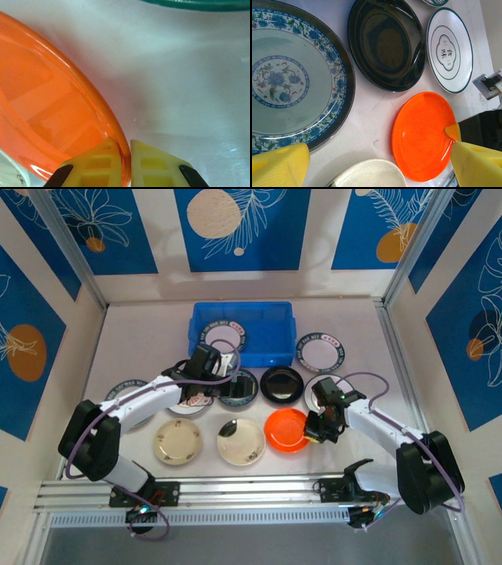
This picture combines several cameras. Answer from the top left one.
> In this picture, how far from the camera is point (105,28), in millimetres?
74 mm
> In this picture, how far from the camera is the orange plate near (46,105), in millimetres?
112 mm
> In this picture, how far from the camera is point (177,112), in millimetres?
89 mm
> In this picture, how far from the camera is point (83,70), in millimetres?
91 mm
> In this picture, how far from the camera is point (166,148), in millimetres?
107 mm
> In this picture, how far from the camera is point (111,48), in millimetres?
79 mm
